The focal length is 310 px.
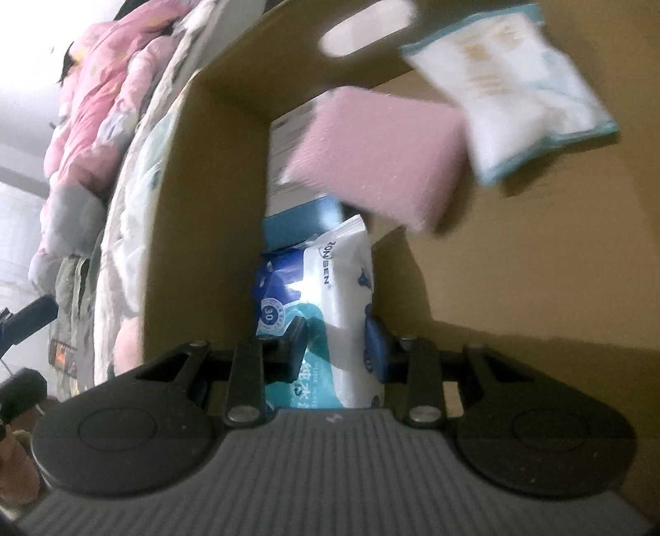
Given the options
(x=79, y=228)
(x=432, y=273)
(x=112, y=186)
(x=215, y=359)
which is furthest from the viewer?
(x=112, y=186)

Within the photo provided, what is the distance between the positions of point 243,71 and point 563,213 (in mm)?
250

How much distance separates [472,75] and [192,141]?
0.19 metres

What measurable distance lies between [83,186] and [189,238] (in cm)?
66.0

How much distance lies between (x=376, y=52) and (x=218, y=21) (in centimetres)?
91.2

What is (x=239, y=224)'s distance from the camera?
0.20 metres

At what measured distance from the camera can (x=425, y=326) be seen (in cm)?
15.5

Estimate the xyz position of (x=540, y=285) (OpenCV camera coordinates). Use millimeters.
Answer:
(99, 14, 125)

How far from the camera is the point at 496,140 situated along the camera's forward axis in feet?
0.45

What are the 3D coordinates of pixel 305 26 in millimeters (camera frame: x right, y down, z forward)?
(-23, -171, 182)

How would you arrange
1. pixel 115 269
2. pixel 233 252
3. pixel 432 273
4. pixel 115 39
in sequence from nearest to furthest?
pixel 432 273 → pixel 233 252 → pixel 115 269 → pixel 115 39

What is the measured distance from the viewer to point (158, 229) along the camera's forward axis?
155 mm

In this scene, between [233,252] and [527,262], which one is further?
[233,252]

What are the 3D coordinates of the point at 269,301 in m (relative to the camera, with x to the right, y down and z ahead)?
(-0.036, 0.024, 0.162)

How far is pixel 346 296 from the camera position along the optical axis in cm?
12.7

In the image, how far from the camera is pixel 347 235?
143 millimetres

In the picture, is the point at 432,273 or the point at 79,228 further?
the point at 79,228

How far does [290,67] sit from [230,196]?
4.69 inches

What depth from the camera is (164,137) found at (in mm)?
219

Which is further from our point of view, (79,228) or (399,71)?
(79,228)

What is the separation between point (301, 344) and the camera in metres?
0.11

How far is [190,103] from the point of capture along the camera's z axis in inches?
7.50

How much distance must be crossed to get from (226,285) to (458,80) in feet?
0.64
